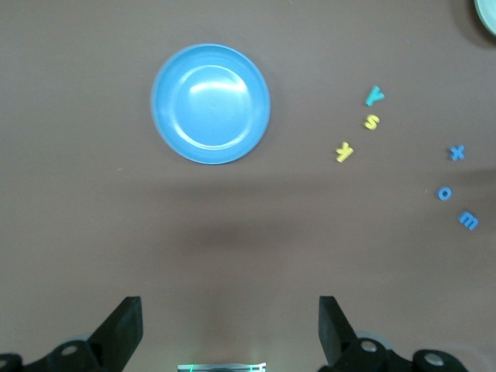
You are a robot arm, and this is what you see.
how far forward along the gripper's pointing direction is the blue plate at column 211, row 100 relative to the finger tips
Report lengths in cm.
37.9
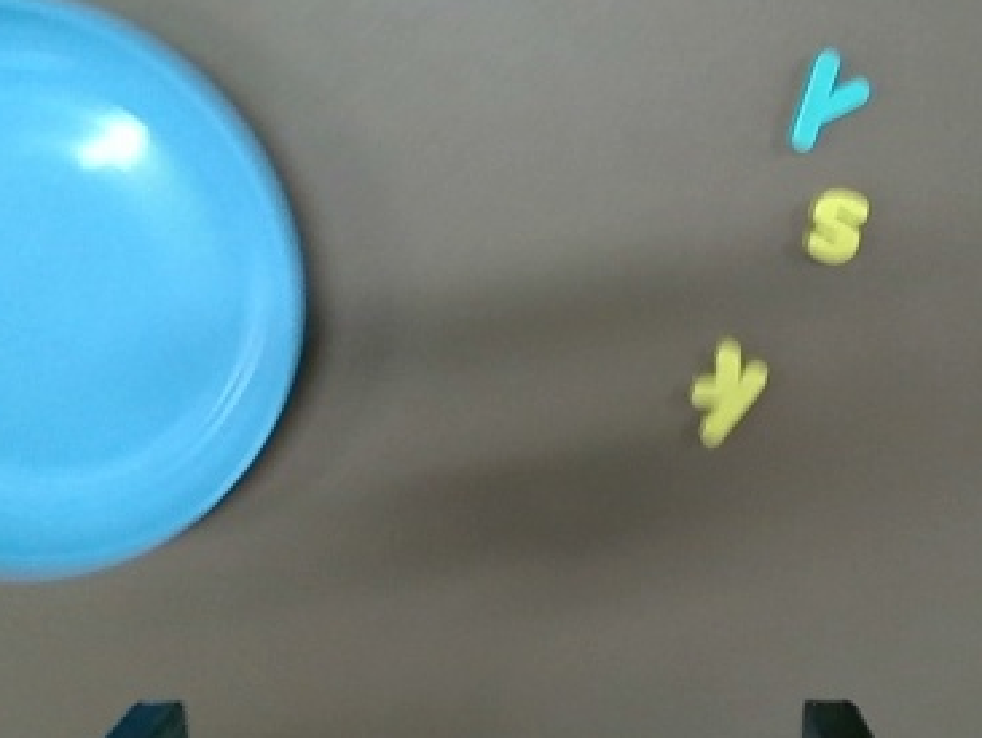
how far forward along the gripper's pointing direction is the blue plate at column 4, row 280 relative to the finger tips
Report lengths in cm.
20.6
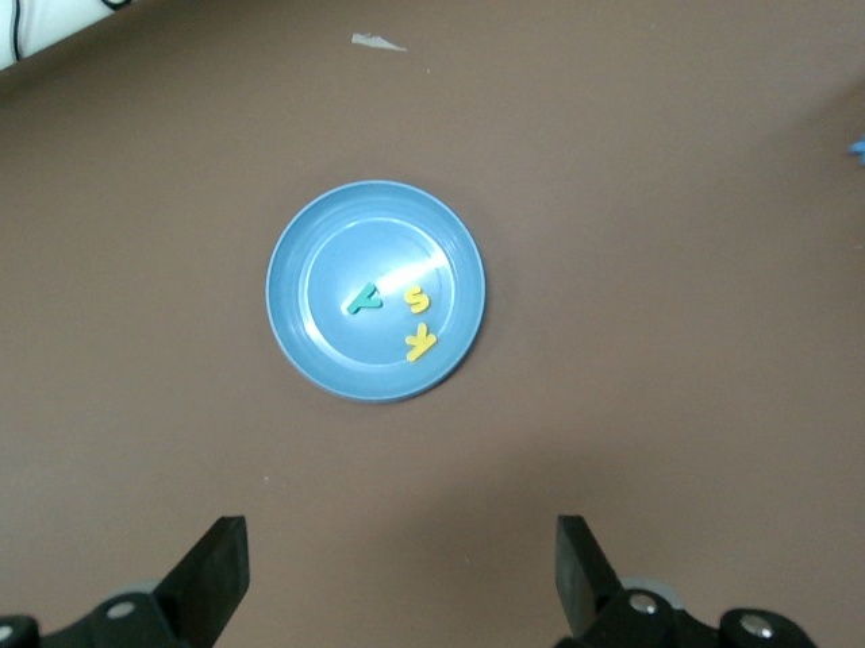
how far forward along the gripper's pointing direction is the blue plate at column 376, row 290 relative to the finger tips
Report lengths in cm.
33.2
